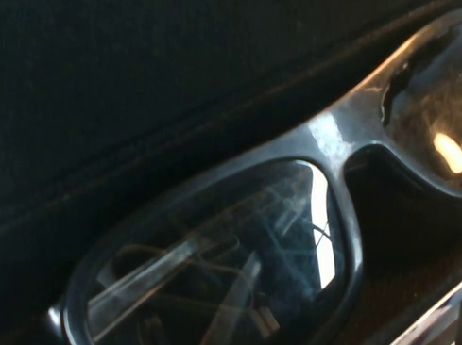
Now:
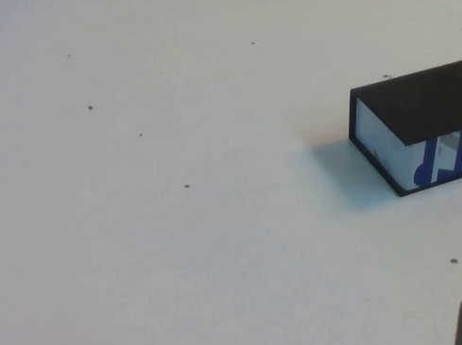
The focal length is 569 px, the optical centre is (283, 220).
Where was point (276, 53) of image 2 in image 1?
out of view
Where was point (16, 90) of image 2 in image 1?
out of view
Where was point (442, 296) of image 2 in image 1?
out of view
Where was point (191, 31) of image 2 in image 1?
out of view
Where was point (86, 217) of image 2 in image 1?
out of view
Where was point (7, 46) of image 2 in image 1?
out of view
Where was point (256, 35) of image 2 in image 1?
out of view
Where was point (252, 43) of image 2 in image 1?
out of view
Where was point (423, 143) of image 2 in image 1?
out of view
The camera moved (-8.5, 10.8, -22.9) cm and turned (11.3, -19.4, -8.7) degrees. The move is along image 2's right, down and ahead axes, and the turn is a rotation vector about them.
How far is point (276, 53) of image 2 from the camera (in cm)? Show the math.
Match in image 1: out of view, so can't triangulate
Estimated depth ≈ 44.6 cm
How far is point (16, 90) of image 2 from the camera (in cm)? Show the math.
Match in image 1: out of view, so can't triangulate
Estimated depth ≈ 42.9 cm
